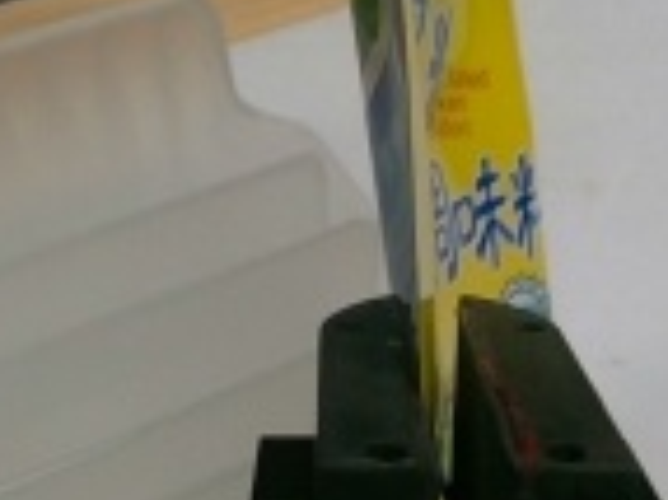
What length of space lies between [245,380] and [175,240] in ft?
0.137

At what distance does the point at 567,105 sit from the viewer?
36.4cm

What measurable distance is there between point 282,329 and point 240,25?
220mm

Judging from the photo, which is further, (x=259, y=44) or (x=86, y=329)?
(x=259, y=44)

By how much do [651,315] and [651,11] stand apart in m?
0.151

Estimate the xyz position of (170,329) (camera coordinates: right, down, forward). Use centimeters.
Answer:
(-3.7, 1.8, 22.8)

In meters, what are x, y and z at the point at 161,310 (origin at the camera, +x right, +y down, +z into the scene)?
(-0.039, 0.014, 0.229)

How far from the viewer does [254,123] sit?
28.0cm

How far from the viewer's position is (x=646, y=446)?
10.74 inches

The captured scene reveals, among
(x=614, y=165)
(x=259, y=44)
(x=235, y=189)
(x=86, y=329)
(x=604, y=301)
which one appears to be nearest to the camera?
(x=86, y=329)

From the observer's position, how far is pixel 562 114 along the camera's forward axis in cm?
36.1

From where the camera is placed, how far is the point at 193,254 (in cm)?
24.3

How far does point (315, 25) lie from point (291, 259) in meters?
0.178

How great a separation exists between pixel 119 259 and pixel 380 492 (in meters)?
0.170

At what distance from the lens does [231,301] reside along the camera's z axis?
0.233 metres

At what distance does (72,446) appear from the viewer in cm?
21.5

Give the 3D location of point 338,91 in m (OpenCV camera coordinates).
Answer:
(0.002, -0.056, 0.368)

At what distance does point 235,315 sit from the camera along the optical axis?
232mm

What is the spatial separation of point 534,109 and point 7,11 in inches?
8.71

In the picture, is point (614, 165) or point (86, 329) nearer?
point (86, 329)

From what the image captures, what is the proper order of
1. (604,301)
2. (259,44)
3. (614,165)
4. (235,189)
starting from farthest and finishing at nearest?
1. (259,44)
2. (614,165)
3. (604,301)
4. (235,189)

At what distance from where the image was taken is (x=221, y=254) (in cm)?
24.4
